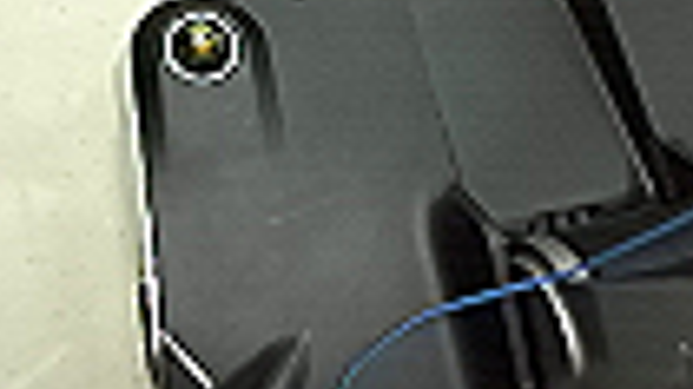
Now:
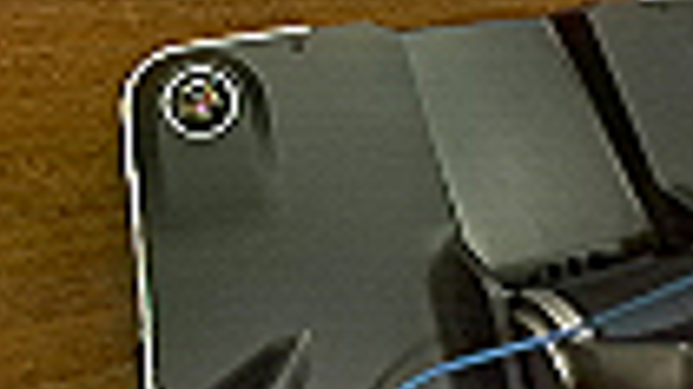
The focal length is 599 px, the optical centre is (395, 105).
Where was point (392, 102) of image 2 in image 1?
[394, 50]
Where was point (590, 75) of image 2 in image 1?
[591, 29]
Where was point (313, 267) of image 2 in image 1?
[314, 211]
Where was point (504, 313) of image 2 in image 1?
[504, 260]
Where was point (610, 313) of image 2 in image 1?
[607, 254]
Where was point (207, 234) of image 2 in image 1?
[209, 177]
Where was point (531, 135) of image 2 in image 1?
[532, 86]
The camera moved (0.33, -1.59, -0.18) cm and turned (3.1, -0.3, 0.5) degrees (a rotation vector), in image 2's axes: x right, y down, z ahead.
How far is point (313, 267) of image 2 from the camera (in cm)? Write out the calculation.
Match in image 1: (314, 211)
Lens distortion: small
With the camera's turn undone = (314, 211) rotated by (-3.1, 0.3, -0.5) degrees = (317, 245)
Parallax in y = 245 − 267 = -22 px
Pixels from centre = 245 − 105 = 140 px
Depth = (focal length × move down − pixels from centre × move ahead) / parallax = (599 × (-1.59) − 140 × (-0.18)) / (-22) = (-952.41 − (-25.2)) / (-22) = -927.21 / (-22) = 42.1 cm
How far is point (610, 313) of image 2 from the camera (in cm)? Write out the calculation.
Match in image 1: (607, 254)
Lens distortion: small
With the camera's turn undone = (607, 254) rotated by (-3.1, 0.3, -0.5) degrees = (615, 287)
Parallax in y = 287 − 313 = -26 px
Pixels from centre = 287 − 105 = 182 px
Depth = (focal length × move down − pixels from centre × move ahead) / parallax = (599 × (-1.59) − 182 × (-0.18)) / (-26) = (-952.41 − (-32.76)) / (-26) = -919.65 / (-26) = 35.4 cm
